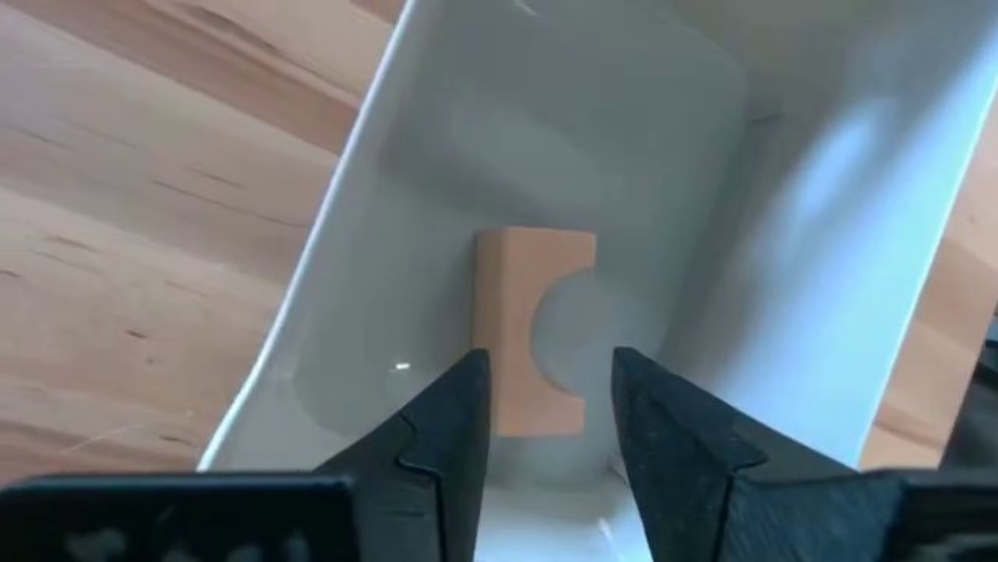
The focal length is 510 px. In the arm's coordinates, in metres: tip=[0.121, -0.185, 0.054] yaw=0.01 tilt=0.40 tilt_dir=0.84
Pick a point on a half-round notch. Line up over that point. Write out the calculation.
Half-round notch: at (523, 319)
Where the gripper would land: (503, 334)
Error right in the image ≈ 0.006 m
Error up in the image ≈ 0.004 m
Image right, in the arm's axes = (cos(yaw), sin(yaw)) = (cos(0.01), sin(0.01)) = (1.000, 0.010)
Image up, in the arm's axes = (-sin(yaw), cos(yaw)) = (-0.010, 1.000)
Move = error right * image right + error up * image up = 0.006 * (1.000, 0.010) + 0.004 * (-0.010, 1.000) = (0.006, 0.004) m
New position = tip + move = (0.121, -0.185) + (0.006, 0.004) = (0.127, -0.181) m
Distance to move = sqrt(0.006^2 + 0.004^2) = 0.007 m
Lined up to begin with (within 0.02 m)? 0.007 < 0.02, so yes
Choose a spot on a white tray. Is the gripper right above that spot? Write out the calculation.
White tray: at (780, 234)
Where the gripper would land: (503, 334)
Error right in the image ≈ 0.095 m
Error up in the image ≈ 0.030 m
Image right, in the arm's axes = (cos(yaw), sin(yaw)) = (cos(0.01), sin(0.01)) = (1.000, 0.010)
Image up, in the arm's axes = (-sin(yaw), cos(yaw)) = (-0.010, 1.000)
Move = error right * image right + error up * image up = 0.095 * (1.000, 0.010) + 0.030 * (-0.010, 1.000) = (0.095, 0.031) m
New position = tip + move = (0.121, -0.185) + (0.095, 0.031) = (0.216, -0.154) m
Distance to move = sqrt(0.095^2 + 0.031^2) = 0.100 m
Lined up (within 0.02 m)? 0.100 >= 0.02, so no
